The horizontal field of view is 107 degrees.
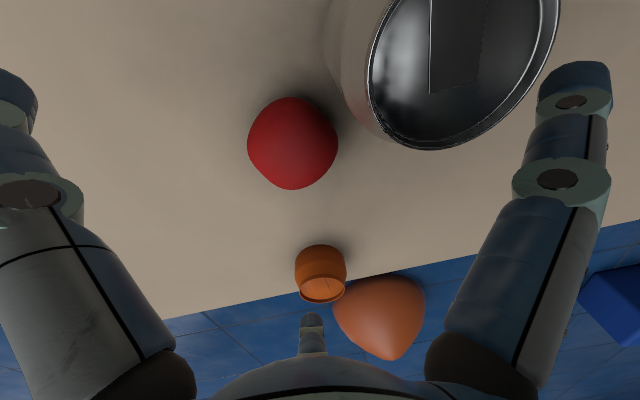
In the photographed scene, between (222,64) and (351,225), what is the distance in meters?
0.160

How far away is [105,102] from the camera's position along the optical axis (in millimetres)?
148

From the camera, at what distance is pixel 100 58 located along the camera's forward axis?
134mm

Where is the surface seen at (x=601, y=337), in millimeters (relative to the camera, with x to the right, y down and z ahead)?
(552, 269, 471)

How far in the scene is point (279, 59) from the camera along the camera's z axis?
0.460 feet

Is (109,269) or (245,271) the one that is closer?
(109,269)

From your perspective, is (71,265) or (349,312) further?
(349,312)

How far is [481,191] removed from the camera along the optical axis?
0.695 feet

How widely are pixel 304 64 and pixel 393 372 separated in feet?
1.992

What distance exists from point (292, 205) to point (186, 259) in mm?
127

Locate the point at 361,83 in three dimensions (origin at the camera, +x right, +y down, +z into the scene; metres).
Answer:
(0.012, -0.034, 0.071)

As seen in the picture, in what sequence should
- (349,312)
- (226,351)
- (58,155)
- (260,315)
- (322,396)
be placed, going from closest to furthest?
(322,396) < (58,155) < (349,312) < (260,315) < (226,351)

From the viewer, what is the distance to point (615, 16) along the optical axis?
13.8 cm

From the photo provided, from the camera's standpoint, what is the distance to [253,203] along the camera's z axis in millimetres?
203

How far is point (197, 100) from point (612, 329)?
0.535 m

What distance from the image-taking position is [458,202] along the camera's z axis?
0.218 metres

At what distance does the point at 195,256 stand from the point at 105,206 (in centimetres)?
8.4

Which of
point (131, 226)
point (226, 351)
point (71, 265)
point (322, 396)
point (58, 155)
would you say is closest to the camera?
point (322, 396)

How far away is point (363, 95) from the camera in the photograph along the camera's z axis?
0.073 m

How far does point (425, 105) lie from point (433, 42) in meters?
0.017

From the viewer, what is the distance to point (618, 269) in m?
0.313

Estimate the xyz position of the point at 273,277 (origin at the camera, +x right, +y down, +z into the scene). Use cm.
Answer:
(-5.2, 8.6, 26.8)

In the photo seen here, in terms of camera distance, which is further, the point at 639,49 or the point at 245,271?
the point at 245,271
